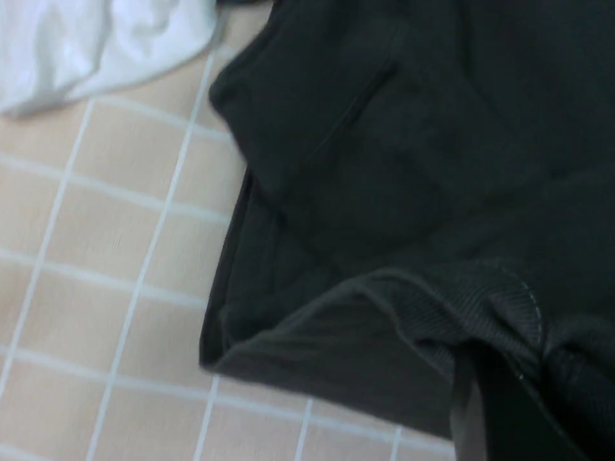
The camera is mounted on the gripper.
Seen from the camera, the surface at (154, 136) lies at a depth of 11.2 inches.
Seen from the camera, the surface at (476, 362) lies at a depth of 4.1 inches.
Seen from the camera, the surface at (385, 28) lies at a depth of 11.4 inches.
Seen from the camera, the surface at (0, 91) lies at a depth of 10.4 inches.
Seen from the camera, the surface at (199, 226) lies at a depth of 11.3 inches.
Seen from the camera, the surface at (612, 205) lies at a depth of 11.1 inches.
The camera's distance to the surface at (80, 288) comes out to 10.8 inches.
